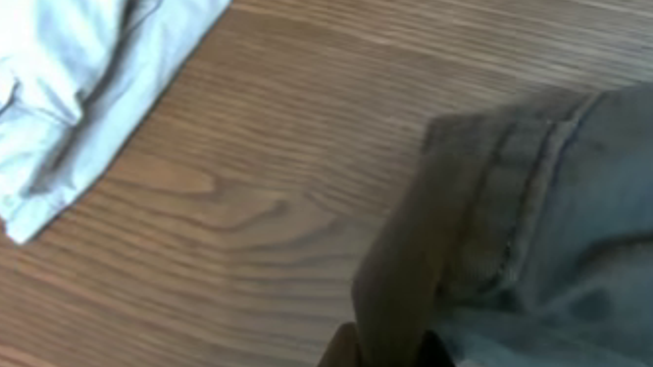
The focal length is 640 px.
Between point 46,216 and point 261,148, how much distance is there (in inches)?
4.71

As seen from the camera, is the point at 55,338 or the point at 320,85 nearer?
the point at 320,85

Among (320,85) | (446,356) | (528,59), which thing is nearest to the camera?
(446,356)

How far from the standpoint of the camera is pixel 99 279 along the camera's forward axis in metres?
0.357

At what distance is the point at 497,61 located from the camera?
11.84 inches

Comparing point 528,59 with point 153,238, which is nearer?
point 528,59

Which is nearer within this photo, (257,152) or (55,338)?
(257,152)

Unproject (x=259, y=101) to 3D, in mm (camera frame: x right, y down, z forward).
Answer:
(-34, -43, 333)

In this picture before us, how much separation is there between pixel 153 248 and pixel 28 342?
8.9 centimetres

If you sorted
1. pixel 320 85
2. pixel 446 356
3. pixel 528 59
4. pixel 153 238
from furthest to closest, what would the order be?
pixel 153 238
pixel 320 85
pixel 528 59
pixel 446 356

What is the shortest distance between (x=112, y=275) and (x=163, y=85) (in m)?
0.104

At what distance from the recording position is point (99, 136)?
343 millimetres

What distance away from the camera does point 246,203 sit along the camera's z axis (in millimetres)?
335

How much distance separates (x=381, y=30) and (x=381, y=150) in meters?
0.060

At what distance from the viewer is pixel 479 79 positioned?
30.3cm

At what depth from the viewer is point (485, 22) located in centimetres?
30.2

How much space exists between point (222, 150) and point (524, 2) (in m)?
0.170

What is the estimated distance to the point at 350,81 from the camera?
1.051ft

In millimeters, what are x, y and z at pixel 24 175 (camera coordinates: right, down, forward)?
(-141, -5, 314)

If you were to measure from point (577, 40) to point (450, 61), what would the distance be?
0.203 ft

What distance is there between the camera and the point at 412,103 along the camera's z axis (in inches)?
12.28

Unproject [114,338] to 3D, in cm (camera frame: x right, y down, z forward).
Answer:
(-11.0, 8.0, 35.4)

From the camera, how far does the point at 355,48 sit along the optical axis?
1.049 feet
